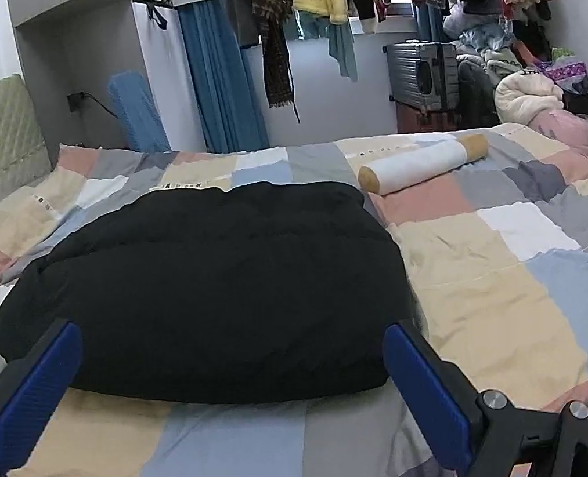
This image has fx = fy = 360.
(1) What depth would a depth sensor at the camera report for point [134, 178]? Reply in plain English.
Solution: Point [134, 178] sits 106.1 centimetres from the camera.
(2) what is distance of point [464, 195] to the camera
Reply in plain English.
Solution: The estimated depth of point [464, 195] from the camera is 72.6 centimetres.
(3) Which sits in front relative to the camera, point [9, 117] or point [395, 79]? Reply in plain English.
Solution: Point [9, 117] and point [395, 79] differ in depth, and the closer of them is point [9, 117].
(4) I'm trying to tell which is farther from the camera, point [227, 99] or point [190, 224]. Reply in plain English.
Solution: Measured from the camera, the farther of point [227, 99] and point [190, 224] is point [227, 99].
